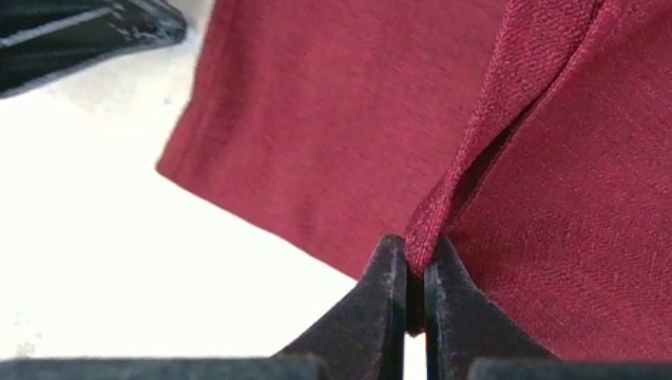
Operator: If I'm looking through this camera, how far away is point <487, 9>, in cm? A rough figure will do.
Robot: Looks like 22 centimeters.
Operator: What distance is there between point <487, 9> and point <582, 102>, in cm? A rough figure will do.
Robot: 5 centimeters
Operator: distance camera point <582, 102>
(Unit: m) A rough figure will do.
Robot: Approximately 0.19 meters.
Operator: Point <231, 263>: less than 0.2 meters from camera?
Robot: No.
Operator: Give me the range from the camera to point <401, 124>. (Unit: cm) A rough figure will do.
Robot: The camera is 24 centimeters from point <401, 124>.
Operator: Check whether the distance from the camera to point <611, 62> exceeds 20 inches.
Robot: No.
